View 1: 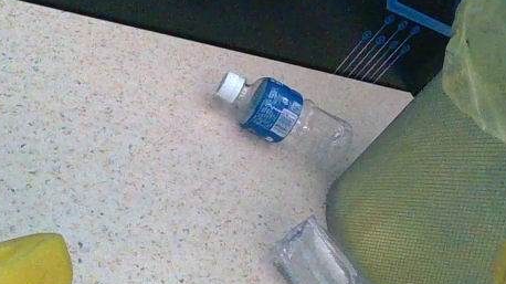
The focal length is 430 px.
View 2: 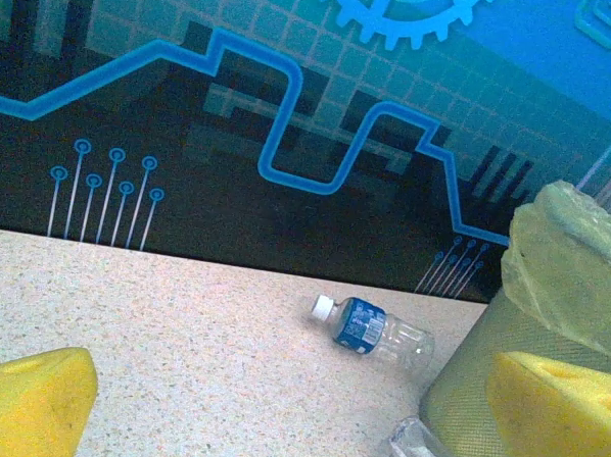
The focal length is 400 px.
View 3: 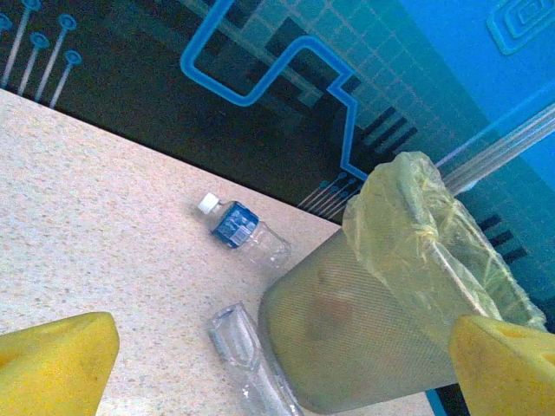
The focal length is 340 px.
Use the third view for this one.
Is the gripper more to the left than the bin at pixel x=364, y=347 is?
yes
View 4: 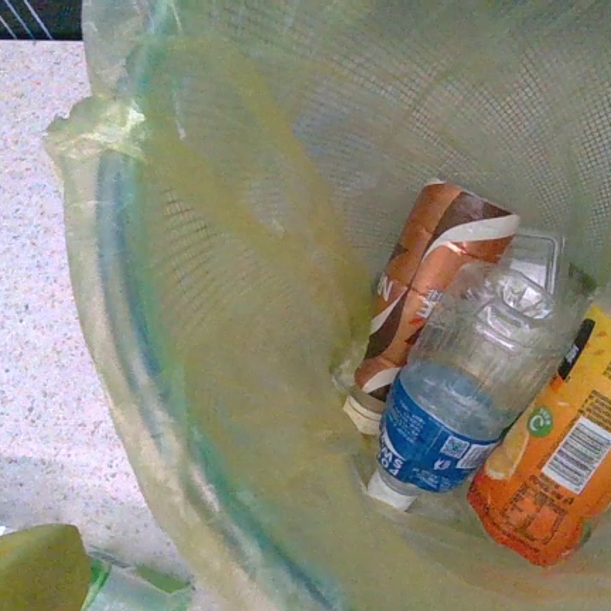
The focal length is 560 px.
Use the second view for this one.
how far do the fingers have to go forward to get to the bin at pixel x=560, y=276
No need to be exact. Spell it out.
two hundred three millimetres
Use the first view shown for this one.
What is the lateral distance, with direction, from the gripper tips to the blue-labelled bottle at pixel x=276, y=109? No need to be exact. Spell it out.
left by five millimetres
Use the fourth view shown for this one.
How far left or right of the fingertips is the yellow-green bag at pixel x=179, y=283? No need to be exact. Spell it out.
left by forty-three millimetres
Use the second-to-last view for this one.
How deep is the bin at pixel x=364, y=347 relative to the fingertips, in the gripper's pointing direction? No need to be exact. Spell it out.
one hundred ninety-four millimetres
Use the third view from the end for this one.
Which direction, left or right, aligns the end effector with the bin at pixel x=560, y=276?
right
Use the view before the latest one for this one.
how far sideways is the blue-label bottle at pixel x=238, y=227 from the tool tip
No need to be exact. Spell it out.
left by sixty-six millimetres
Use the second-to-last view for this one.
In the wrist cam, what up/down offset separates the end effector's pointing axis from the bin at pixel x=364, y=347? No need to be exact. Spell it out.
down by two hundred thirty-two millimetres
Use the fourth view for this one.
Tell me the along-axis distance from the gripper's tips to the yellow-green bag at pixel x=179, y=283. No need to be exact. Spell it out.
fifty-nine millimetres
